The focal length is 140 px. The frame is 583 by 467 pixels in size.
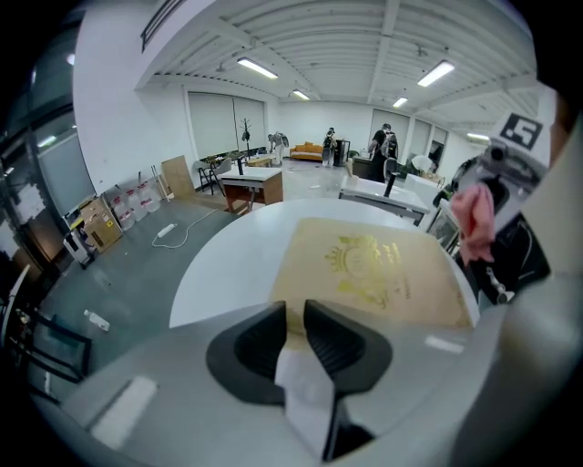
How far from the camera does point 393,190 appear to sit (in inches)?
42.35

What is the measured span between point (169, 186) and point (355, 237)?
150.40 inches

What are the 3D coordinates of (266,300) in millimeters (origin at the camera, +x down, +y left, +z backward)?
(85, 36, -160)

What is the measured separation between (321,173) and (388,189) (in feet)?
11.924

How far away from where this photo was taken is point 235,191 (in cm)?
162.5

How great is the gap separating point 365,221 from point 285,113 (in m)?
7.034

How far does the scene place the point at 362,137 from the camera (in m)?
4.723

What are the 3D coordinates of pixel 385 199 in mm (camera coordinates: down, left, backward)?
(-254, -684, -917)

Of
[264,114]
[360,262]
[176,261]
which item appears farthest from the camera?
[264,114]

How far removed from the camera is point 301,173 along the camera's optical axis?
13.693ft

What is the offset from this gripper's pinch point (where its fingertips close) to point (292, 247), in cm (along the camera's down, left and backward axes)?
(-3.5, 1.1, -5.7)

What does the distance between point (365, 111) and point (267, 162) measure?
4.458 m

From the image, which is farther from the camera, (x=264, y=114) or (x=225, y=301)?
(x=264, y=114)

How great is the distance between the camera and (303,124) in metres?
5.105

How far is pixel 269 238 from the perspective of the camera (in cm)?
25.3

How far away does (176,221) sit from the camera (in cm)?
155.0

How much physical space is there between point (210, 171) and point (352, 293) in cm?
312.5

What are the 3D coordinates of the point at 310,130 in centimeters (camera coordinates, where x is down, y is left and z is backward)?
(-448.3, -64.9, -521.6)

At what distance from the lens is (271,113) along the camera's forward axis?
15.746ft

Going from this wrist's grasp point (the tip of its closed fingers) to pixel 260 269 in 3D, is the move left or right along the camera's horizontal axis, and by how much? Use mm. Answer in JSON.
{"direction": "left", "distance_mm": 61}

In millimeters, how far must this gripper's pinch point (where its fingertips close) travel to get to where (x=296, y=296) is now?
14

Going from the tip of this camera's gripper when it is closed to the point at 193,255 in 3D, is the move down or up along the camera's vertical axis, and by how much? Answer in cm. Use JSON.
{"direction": "down", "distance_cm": 16.1}

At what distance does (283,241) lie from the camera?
0.246 meters

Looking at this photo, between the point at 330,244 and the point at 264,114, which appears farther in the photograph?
the point at 264,114

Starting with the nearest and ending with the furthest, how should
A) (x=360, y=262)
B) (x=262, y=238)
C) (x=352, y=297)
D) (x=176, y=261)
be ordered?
1. (x=352, y=297)
2. (x=360, y=262)
3. (x=262, y=238)
4. (x=176, y=261)

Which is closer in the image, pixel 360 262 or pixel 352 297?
pixel 352 297

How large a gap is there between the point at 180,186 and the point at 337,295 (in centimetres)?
394.0
